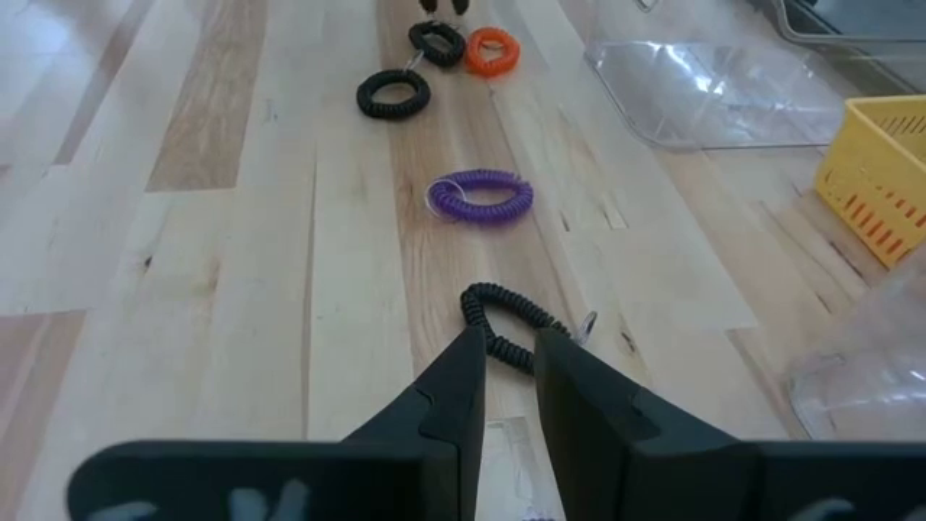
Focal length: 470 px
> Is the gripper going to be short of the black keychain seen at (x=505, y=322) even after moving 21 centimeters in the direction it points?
No
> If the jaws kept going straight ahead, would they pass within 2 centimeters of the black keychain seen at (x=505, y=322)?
No
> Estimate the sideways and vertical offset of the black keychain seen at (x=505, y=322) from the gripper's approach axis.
Right by 0.7 centimeters, down by 4.7 centimeters
